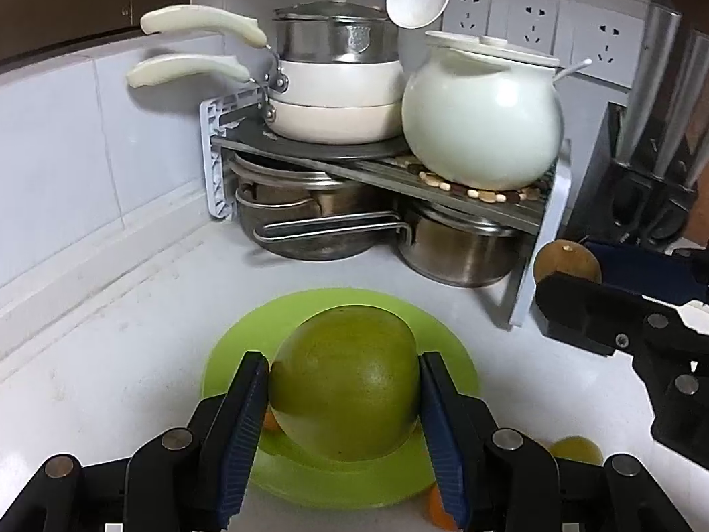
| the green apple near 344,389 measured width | 4.2 centimeters. |
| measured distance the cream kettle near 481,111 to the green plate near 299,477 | 30.5 centimeters. |
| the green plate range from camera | 25.0 centimeters. |
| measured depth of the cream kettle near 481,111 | 30.2 centimeters. |
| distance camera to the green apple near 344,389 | 10.3 centimeters. |
